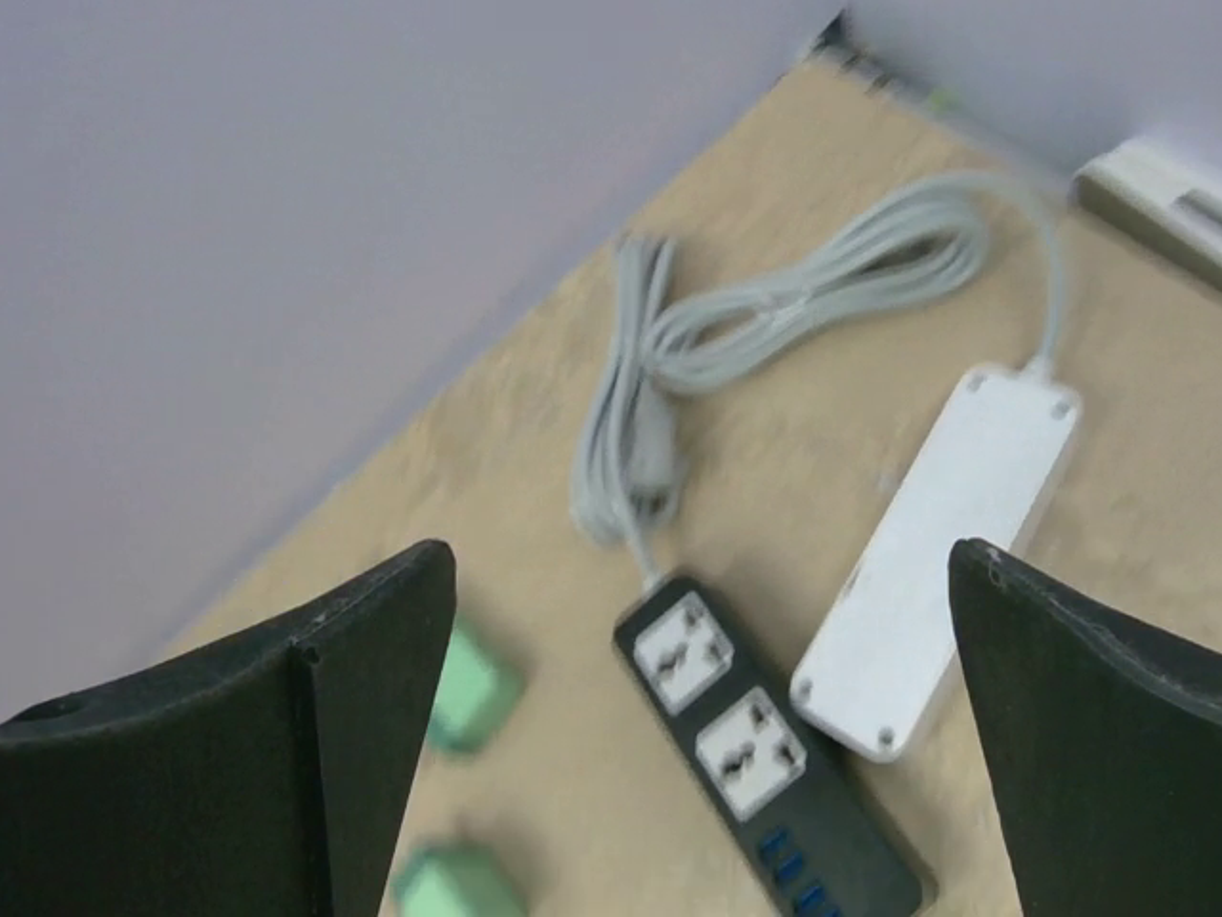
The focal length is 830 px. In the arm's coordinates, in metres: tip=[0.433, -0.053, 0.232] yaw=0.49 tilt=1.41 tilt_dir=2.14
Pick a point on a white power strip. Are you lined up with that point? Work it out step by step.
White power strip: pixel (990, 463)
Where the gripper would land, going straight down: (943, 747)
Offset right in the picture ≈ 0.038 m
Offset up in the picture ≈ 0.100 m
Picture right, in the arm's axes = (cos(yaw), sin(yaw)) = (cos(0.49), sin(0.49)) = (0.882, 0.471)
Picture up, in the arm's axes = (-sin(yaw), cos(yaw)) = (-0.471, 0.882)
Move = offset right × picture right + offset up × picture up = 0.038 × (0.882, 0.471) + 0.100 × (-0.471, 0.882) = (-0.014, 0.106) m
New position = tip + move = (0.433, -0.053) + (-0.014, 0.106) = (0.419, 0.053) m
Length of the move = √((-0.014)² + 0.106²) = 0.107 m
Lined up (within 0.02 m)? 0.107 ≥ 0.02, so no
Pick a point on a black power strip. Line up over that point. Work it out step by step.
Black power strip: pixel (833, 864)
Where the gripper would land, going straight down: (943, 747)
Offset right in the picture ≈ -0.038 m
Offset up in the picture ≈ -0.041 m
Picture right, in the arm's axes = (cos(yaw), sin(yaw)) = (cos(0.49), sin(0.49)) = (0.882, 0.471)
Picture up, in the arm's axes = (-sin(yaw), cos(yaw)) = (-0.471, 0.882)
Move = offset right × picture right + offset up × picture up = -0.038 × (0.882, 0.471) + (-0.041) × (-0.471, 0.882) = (-0.014, -0.054) m
New position = tip + move = (0.433, -0.053) + (-0.014, -0.054) = (0.419, -0.107) m
Length of the move = √((-0.014)² + (-0.054)²) = 0.056 m
Lined up to begin with (within 0.02 m)? 0.056 ≥ 0.02, so no
